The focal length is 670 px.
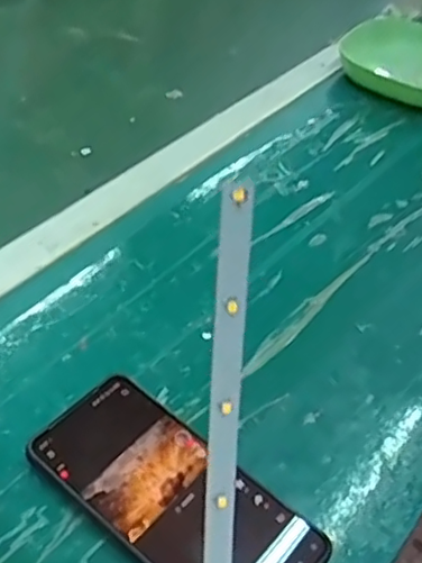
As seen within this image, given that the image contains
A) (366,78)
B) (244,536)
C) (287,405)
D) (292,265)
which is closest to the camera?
(244,536)

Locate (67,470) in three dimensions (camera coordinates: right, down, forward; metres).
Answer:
(-0.079, 0.104, 0.364)

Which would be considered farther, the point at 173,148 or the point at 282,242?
the point at 173,148

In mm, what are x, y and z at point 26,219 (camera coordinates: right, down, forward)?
(-148, -49, 539)

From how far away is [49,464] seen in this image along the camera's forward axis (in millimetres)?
366

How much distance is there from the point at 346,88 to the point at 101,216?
1.121ft

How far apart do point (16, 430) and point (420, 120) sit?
1.667ft

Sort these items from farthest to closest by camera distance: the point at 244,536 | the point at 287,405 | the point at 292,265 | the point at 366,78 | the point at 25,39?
the point at 25,39
the point at 366,78
the point at 292,265
the point at 287,405
the point at 244,536

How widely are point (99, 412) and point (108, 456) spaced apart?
32 mm

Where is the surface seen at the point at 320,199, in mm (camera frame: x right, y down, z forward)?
(94, -70, 588)

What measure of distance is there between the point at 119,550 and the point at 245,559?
66 millimetres

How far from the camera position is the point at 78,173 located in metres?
0.597

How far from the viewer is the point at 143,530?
345 mm

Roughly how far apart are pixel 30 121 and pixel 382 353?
0.408 meters

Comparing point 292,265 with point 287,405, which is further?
point 292,265

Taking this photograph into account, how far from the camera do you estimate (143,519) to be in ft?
1.145

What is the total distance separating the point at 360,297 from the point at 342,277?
0.022m

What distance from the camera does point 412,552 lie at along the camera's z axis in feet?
3.859

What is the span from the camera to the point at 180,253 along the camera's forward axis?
20.36 inches

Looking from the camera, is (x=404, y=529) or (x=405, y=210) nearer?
(x=404, y=529)

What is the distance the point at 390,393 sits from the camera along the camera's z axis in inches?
17.48

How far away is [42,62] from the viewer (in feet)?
2.503

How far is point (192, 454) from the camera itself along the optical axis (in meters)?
0.380
